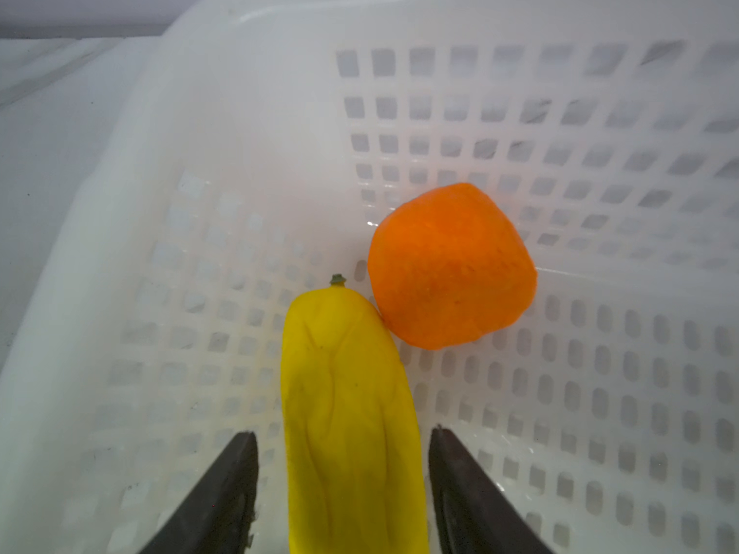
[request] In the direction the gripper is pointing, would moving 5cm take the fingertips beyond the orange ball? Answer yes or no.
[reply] Yes.
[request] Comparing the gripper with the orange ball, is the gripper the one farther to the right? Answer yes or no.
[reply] No.
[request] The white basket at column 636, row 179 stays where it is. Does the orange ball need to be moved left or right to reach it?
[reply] right
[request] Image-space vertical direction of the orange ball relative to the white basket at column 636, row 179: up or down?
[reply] down
